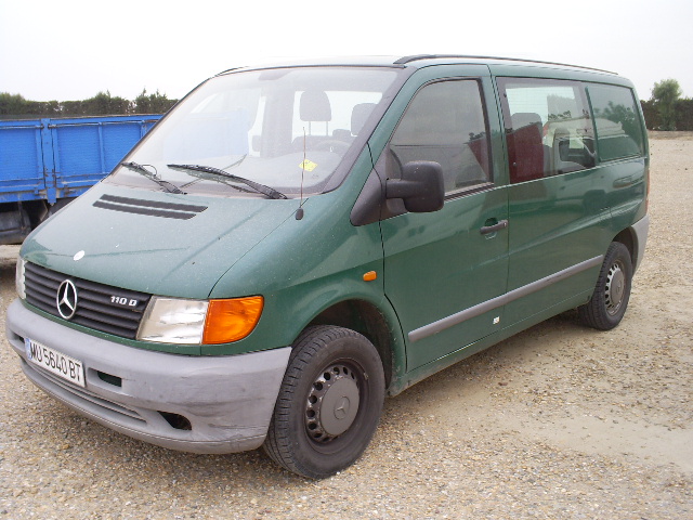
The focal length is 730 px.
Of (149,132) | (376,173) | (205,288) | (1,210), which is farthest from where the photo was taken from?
(1,210)

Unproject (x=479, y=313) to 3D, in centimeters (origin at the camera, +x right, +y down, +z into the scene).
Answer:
(75, 30, 411)

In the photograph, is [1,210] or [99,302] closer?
[99,302]

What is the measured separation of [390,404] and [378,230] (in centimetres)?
132

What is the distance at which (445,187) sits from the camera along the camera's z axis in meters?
3.79

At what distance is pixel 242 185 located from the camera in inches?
137

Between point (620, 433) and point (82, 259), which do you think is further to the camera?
point (620, 433)

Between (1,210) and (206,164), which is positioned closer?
(206,164)

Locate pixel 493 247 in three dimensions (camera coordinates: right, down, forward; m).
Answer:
(0.83, -0.07, 4.11)

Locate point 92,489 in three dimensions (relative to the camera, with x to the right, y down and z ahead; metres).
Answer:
(-1.13, 1.02, 3.25)

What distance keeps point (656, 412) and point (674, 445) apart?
17.9 inches

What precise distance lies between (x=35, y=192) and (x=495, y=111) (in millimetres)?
5580

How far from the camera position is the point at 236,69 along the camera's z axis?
4512 mm

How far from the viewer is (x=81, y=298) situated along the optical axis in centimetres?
318

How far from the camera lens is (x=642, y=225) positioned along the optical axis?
5.92m

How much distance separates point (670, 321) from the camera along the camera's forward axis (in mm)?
5996

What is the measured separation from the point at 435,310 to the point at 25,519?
83.2 inches

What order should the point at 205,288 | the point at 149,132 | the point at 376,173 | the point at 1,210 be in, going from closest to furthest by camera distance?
the point at 205,288, the point at 376,173, the point at 149,132, the point at 1,210

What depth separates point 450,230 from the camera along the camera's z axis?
379 cm

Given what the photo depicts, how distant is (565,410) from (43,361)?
2854 mm

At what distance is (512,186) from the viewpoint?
4227mm

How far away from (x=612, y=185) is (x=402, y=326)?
253 centimetres

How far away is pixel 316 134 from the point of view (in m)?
3.69
